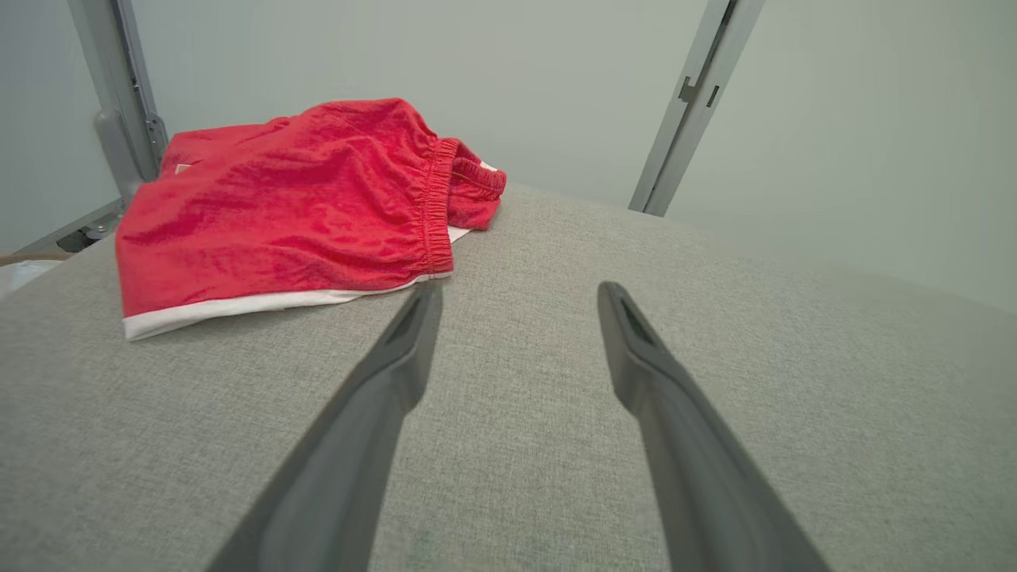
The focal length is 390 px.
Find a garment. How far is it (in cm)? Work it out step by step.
Location: (305, 209)
Edges: (116, 241), (503, 172)
Size in pixels = sqrt((503 - 116)^2 + (241 - 172)^2) = 393 px
Real size ≈ 26.9 cm
Depth = focal length * real size / size in pixels = 390 * 26.9 / 393 = 26.7 cm
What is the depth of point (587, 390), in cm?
22.7
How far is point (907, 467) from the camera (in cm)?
22.4
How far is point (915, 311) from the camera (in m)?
0.396
